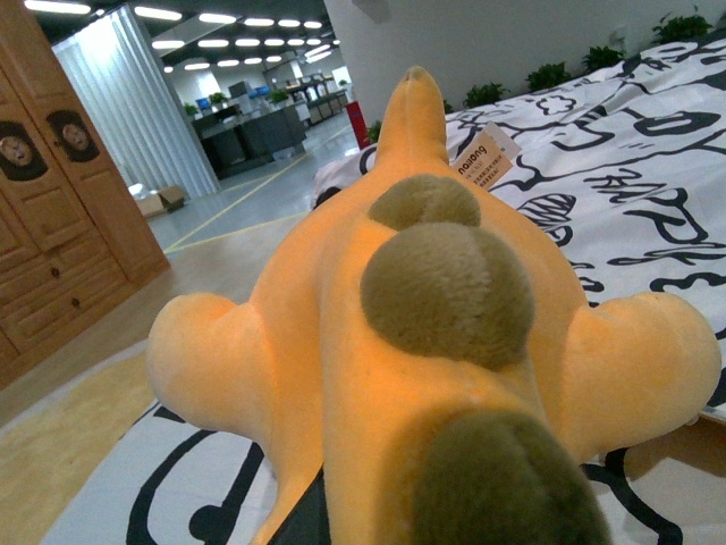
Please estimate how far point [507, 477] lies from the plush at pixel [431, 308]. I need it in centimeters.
2.5

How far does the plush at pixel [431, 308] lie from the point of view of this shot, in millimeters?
66

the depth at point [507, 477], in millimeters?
59

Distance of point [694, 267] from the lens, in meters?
0.290

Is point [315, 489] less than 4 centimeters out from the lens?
No.

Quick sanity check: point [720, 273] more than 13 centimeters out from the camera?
Yes.

